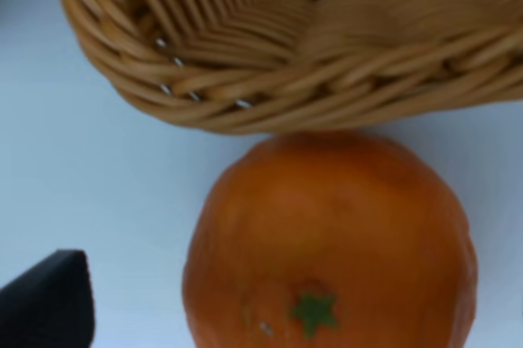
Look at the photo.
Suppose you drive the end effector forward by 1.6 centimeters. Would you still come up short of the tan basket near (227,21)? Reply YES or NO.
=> YES.
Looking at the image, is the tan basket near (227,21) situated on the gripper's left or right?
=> Left.
